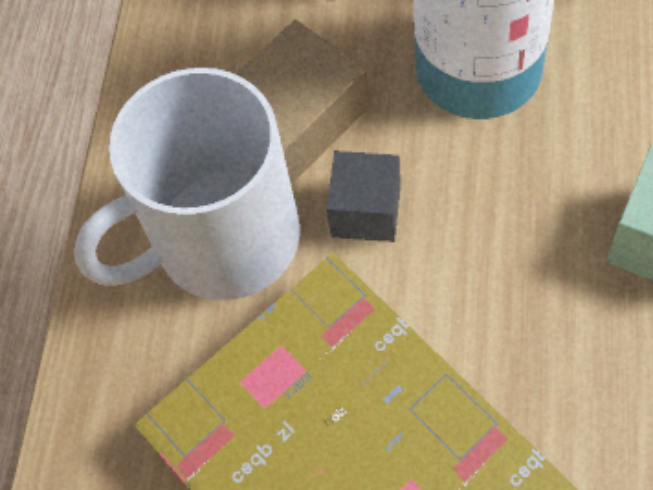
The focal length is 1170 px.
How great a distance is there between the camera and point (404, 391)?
1.872 feet

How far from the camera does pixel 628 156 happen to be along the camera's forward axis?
2.136 ft

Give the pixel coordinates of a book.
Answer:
(373, 489)

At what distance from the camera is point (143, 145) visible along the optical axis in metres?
0.597

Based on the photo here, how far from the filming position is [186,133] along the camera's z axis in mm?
617

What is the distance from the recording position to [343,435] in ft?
1.851

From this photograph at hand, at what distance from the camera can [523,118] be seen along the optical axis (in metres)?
0.667

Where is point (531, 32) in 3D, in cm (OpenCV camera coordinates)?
(10.7, -11.1, 60.2)

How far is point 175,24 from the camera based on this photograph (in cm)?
71.3

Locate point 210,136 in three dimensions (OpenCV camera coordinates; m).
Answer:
(-0.062, -0.058, 0.626)

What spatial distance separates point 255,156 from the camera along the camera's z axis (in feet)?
2.089
